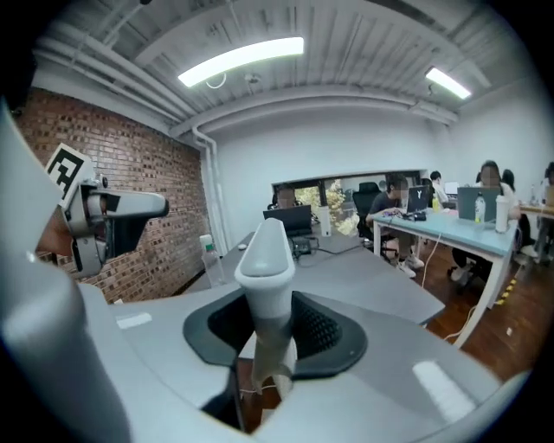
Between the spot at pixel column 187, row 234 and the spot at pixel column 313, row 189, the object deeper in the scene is the spot at pixel column 313, row 189.
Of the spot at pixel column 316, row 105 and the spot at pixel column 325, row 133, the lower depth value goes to the spot at pixel column 316, row 105.
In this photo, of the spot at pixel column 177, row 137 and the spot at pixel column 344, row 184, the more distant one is the spot at pixel column 344, row 184.
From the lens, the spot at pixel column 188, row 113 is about 1.4 m away.
